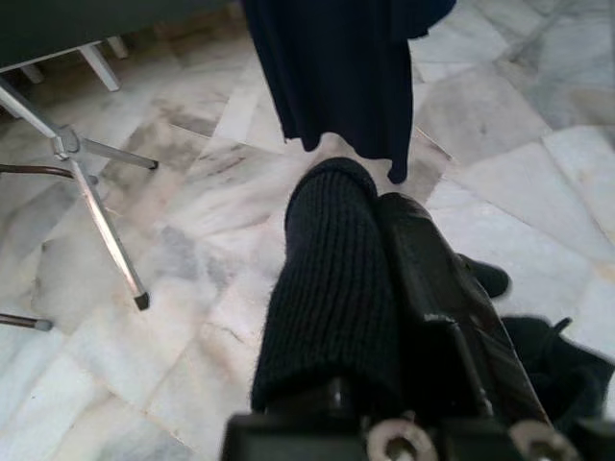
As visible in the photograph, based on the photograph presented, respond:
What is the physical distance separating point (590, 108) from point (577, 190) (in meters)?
0.254

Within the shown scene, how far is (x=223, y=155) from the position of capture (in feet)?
3.605

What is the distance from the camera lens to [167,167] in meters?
1.124

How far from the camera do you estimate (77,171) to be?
0.783 meters

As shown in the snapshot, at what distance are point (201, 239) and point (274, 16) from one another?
54.2cm

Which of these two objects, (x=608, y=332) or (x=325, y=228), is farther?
(x=608, y=332)

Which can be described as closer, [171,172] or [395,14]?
[395,14]

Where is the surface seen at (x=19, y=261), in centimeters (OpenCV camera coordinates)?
(-78.3, 10.7, 103.6)

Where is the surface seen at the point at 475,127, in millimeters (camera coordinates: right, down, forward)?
(407, -234, 946)

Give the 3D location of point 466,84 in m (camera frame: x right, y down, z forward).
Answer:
(0.424, -0.373, 1.037)

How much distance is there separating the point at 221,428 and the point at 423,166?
698 mm

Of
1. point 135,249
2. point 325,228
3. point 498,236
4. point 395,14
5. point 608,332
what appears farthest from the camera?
point 135,249

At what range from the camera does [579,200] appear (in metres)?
0.779

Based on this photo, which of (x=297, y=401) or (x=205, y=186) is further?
(x=205, y=186)

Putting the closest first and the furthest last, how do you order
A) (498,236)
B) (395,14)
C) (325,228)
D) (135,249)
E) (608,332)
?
(325,228), (395,14), (608,332), (498,236), (135,249)

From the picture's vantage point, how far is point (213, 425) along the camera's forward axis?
69.3 centimetres

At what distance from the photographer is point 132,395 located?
76.0 centimetres

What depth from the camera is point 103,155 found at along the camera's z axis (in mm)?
927

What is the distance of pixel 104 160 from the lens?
1.213 meters

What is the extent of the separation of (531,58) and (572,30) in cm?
15.4

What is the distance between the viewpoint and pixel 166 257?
3.062 ft

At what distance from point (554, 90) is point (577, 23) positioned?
0.289 m

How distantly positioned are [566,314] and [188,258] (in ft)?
2.537
